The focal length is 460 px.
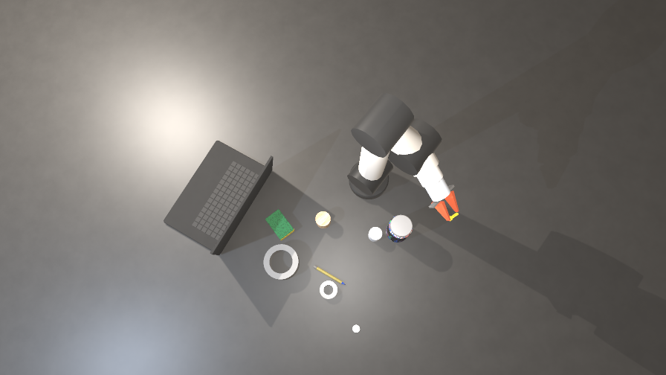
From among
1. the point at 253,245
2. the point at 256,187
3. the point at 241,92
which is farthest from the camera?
the point at 241,92

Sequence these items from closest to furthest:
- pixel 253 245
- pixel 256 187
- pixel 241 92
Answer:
pixel 256 187 < pixel 253 245 < pixel 241 92

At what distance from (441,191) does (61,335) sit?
129.6cm

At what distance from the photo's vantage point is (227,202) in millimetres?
1572

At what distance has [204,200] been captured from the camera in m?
1.577

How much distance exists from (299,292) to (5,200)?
3.578ft

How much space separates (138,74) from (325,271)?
1020mm

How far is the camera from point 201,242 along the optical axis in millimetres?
1541

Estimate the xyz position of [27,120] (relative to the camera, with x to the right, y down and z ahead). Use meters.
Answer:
(-1.127, -0.245, 1.677)

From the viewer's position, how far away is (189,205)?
1573 millimetres

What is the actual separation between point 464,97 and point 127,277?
1.339 metres

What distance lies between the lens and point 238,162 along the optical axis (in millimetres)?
1609

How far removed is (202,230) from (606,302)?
4.447 ft

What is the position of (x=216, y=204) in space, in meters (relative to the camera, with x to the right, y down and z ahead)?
(-0.402, 0.058, 1.572)

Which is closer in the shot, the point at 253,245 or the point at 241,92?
the point at 253,245

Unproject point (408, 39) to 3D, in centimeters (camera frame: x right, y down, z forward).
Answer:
(28.7, -56.4, 173.1)

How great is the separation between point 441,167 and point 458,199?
0.413 ft

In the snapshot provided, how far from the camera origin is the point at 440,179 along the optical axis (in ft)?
4.048

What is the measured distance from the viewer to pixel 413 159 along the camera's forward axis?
1.175 meters

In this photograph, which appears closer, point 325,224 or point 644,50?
point 325,224

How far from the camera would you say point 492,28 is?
173.5cm

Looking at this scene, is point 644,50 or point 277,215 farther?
point 644,50

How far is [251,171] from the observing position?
159.9cm
